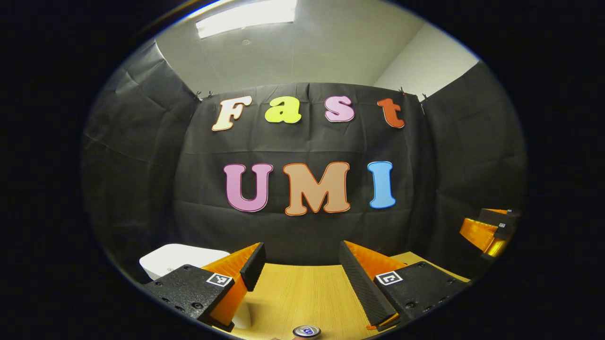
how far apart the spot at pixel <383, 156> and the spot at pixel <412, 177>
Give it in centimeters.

approx. 23.0 centimeters

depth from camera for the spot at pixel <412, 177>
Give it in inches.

approx. 26.6 inches

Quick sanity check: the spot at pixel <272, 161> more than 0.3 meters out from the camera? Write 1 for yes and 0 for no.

1

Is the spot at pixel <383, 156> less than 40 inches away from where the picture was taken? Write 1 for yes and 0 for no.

1

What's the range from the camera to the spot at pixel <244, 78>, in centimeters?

approx. 164.4 centimeters

